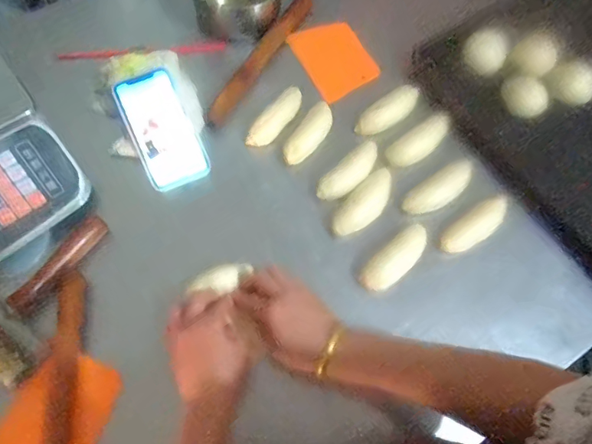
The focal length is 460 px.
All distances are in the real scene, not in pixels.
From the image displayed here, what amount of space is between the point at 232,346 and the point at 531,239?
0.388 metres

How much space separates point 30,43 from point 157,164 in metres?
1.113

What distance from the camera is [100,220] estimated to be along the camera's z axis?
0.524m

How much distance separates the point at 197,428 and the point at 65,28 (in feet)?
4.776

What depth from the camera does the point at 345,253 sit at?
55.0 cm

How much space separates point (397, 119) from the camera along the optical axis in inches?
24.37

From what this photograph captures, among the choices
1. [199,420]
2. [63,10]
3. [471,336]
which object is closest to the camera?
[199,420]

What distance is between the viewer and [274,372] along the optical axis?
419 millimetres

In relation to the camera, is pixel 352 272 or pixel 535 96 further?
pixel 535 96

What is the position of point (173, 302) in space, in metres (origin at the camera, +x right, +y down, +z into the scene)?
(-0.133, 0.088, 0.492)

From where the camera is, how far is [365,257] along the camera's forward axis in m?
0.554

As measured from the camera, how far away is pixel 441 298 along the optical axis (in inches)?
21.20

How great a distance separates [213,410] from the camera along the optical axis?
1.295 ft

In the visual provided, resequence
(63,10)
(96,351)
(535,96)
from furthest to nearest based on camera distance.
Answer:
(63,10) → (535,96) → (96,351)

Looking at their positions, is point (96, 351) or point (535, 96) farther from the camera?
point (535, 96)

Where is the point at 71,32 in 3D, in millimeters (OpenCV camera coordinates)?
(-711, -600, 1446)

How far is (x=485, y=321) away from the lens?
538 millimetres

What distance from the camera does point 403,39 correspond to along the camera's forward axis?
1.280 m

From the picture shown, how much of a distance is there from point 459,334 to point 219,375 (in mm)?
278

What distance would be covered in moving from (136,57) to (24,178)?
0.213m

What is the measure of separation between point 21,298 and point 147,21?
4.366 ft

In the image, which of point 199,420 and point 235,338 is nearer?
point 199,420

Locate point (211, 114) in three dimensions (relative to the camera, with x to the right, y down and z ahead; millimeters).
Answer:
(-109, -138, 592)
